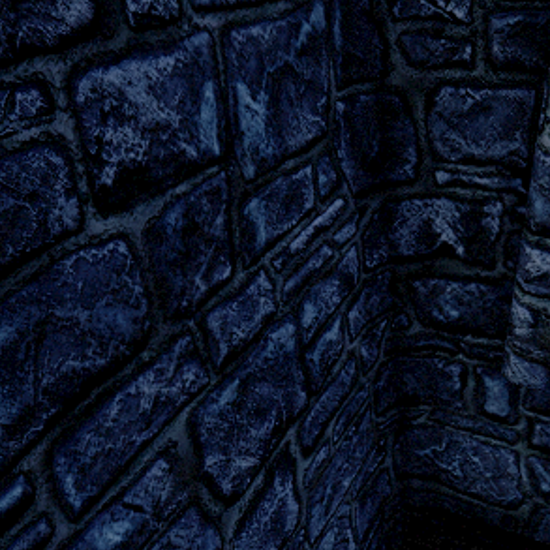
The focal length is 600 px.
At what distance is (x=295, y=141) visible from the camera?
3577mm

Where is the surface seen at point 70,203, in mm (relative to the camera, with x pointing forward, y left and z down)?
(2253, 758, -270)

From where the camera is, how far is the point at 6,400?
84.9 inches

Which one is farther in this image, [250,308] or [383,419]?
[383,419]

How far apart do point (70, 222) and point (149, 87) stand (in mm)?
675

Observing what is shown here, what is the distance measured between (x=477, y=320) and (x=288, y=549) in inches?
90.4

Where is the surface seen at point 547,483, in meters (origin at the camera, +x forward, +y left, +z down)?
(5.34, -2.43, 1.85)

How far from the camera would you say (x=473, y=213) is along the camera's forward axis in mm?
4472

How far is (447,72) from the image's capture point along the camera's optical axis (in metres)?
4.08

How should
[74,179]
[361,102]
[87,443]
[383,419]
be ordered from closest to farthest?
[74,179] → [87,443] → [361,102] → [383,419]

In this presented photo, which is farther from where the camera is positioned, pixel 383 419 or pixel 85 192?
pixel 383 419

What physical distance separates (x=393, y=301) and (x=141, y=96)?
126 inches

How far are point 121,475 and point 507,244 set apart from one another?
3192mm

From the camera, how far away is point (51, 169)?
7.09 ft

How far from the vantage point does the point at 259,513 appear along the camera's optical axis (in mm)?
3864

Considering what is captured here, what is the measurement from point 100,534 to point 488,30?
3.64m

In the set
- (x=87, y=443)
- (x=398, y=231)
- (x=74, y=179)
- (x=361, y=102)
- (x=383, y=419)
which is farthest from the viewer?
(x=383, y=419)

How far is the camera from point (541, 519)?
557 cm

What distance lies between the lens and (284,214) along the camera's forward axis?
3589 millimetres

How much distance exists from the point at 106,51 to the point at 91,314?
3.35 feet

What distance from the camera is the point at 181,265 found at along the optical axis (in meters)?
2.85

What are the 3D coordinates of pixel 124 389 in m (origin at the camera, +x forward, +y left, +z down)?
(2.65, 0.65, 0.49)

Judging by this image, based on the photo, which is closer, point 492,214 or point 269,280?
point 269,280
